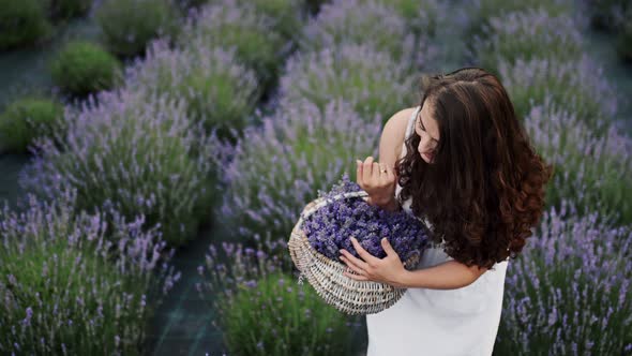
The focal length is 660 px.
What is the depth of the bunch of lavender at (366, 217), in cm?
203.3
